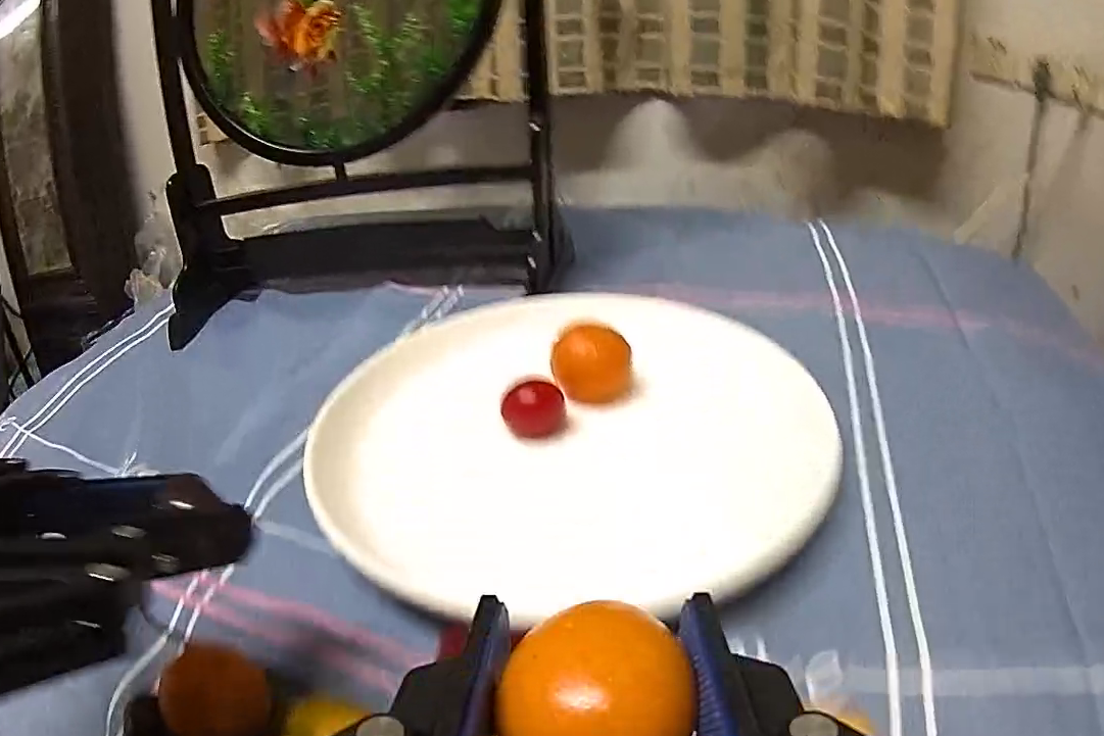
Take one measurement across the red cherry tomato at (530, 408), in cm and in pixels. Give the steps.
Physical span ≈ 3.2 cm
Edge pixels: (500, 408), (565, 408)
Span in the image = 565 - 500 = 65 px
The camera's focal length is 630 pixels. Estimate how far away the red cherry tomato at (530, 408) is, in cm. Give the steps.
Distance = focal length * physical span / span in the image = 630 * 3.2 / 65 = 31.0 cm
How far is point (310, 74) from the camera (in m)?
0.389
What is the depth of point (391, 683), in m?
0.216
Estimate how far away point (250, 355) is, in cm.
41.8
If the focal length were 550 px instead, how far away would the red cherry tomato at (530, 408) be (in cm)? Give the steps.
Distance = focal length * physical span / span in the image = 550 * 3.2 / 65 = 27.1 cm
